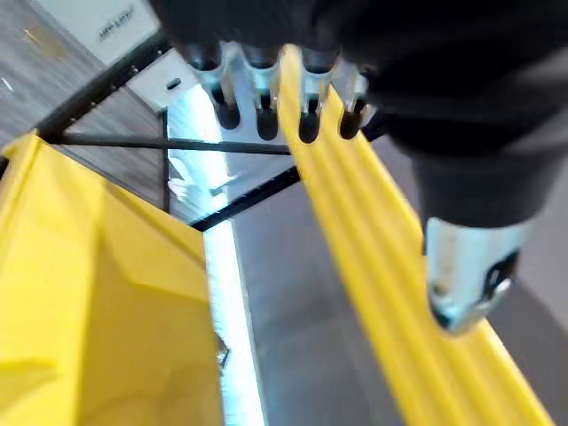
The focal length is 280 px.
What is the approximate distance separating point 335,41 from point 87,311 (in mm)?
493

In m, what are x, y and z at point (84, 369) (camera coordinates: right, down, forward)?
(-0.276, 0.189, 0.373)

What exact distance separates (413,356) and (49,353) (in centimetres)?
42.0

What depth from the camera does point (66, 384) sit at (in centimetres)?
34.6

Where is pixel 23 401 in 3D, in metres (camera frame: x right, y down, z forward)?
(-0.295, 0.191, 0.301)

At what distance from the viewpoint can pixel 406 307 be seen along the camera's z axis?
0.553 ft

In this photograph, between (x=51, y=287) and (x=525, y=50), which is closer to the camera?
(x=525, y=50)

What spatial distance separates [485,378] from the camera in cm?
14.1

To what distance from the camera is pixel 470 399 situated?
14.2 centimetres

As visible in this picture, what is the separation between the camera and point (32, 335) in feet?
1.101

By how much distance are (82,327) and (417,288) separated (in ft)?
1.458

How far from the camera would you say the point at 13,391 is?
0.976ft

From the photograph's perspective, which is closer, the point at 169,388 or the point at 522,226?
the point at 522,226

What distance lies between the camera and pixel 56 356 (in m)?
0.349

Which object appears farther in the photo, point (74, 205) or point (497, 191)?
point (74, 205)

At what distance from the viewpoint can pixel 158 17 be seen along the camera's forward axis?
0.064 m

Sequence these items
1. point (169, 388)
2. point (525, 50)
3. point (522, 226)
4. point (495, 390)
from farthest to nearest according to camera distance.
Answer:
point (169, 388), point (495, 390), point (522, 226), point (525, 50)

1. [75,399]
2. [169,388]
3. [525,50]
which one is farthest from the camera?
[169,388]

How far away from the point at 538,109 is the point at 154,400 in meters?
0.560

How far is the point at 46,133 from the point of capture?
524 millimetres

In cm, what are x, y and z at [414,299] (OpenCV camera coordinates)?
(7.5, 4.2, 16.7)

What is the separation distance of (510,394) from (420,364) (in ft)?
0.134

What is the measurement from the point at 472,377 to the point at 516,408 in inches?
0.84
